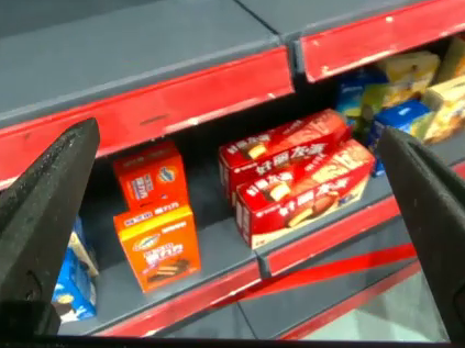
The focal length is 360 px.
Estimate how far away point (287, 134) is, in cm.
65.5
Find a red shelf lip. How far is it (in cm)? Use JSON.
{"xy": [360, 42], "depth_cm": 33.8}
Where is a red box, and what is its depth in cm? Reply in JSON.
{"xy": [303, 190], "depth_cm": 57.1}
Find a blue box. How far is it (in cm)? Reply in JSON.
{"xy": [409, 116], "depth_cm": 64.0}
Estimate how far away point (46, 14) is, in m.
0.371
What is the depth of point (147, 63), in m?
0.296
